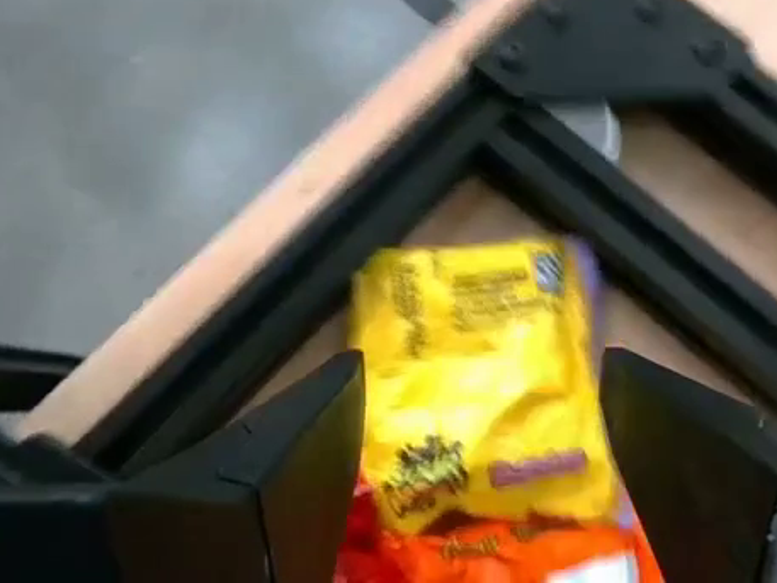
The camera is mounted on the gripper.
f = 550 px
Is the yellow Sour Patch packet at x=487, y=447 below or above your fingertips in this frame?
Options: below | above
below

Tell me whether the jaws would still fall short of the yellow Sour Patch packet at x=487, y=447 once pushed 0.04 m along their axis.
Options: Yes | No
No

